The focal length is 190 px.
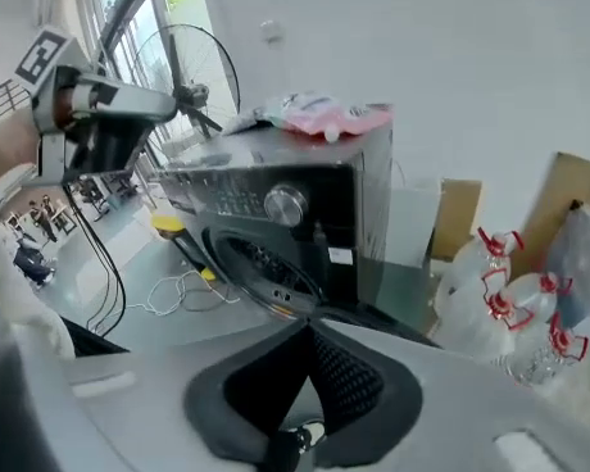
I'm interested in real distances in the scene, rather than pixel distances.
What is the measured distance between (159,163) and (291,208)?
3.448 meters

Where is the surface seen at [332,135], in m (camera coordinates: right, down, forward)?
(0.056, -0.152, 0.267)

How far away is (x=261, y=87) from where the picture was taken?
890mm

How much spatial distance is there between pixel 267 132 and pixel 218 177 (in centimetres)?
18.8

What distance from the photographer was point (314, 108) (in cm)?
32.0

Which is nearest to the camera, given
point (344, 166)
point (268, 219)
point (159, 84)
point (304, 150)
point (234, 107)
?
point (344, 166)

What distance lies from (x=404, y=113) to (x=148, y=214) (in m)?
2.949

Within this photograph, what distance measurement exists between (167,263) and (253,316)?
976 mm

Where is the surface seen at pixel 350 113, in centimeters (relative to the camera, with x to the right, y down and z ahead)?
(9.3, -21.0, 28.9)

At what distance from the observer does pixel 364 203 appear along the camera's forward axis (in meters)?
0.264

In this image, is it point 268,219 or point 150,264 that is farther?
point 150,264

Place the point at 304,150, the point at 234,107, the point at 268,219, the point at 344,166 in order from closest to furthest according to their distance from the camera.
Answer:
the point at 344,166 → the point at 304,150 → the point at 268,219 → the point at 234,107

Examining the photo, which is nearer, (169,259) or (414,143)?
(414,143)

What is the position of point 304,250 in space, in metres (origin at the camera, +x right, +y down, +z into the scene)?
(0.017, 0.026, 0.342)

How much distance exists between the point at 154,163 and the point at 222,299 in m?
2.807

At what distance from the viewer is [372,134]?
0.268m

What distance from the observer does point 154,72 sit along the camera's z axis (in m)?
1.417

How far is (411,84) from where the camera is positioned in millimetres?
553

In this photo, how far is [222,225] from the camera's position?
1.443 feet

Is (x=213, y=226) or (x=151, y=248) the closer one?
(x=213, y=226)

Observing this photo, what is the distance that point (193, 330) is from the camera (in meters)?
1.013

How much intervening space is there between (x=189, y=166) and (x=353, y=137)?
0.335 metres

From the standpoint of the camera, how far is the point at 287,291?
70.4 cm
